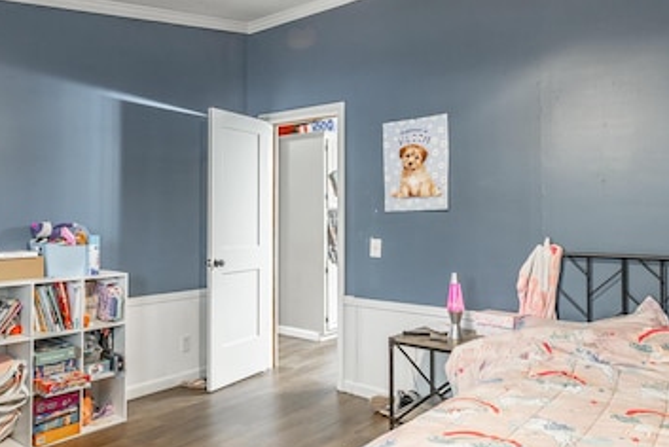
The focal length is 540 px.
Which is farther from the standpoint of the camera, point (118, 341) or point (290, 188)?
point (290, 188)

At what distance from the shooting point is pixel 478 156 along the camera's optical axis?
3300 millimetres

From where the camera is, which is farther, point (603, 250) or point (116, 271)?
point (116, 271)

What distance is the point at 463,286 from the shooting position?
3.35 metres

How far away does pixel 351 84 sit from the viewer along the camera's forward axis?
12.4 ft

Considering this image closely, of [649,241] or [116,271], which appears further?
[116,271]

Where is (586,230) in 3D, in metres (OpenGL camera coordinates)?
(1.24, -0.03, -3.01)

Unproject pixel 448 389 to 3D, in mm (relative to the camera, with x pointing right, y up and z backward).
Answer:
(645, -987, -3437)

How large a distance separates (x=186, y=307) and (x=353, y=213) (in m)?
1.41

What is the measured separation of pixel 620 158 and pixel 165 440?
2.80 metres

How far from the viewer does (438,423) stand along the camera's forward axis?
1636 mm

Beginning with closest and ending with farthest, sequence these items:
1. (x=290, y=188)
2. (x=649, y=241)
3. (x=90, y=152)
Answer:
1. (x=649, y=241)
2. (x=90, y=152)
3. (x=290, y=188)

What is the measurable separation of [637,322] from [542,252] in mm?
536

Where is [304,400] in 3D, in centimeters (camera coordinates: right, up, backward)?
(-23, -119, -371)

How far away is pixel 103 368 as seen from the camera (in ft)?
10.4

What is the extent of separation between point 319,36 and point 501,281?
6.83ft

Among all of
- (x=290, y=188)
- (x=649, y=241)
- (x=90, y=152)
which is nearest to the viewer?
(x=649, y=241)

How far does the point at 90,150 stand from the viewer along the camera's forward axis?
11.1ft

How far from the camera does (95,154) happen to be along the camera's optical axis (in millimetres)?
3410

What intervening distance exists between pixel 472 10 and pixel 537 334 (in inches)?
74.7

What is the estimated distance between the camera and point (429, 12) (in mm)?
3463

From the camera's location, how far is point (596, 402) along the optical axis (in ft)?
6.20

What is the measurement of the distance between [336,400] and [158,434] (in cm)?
122
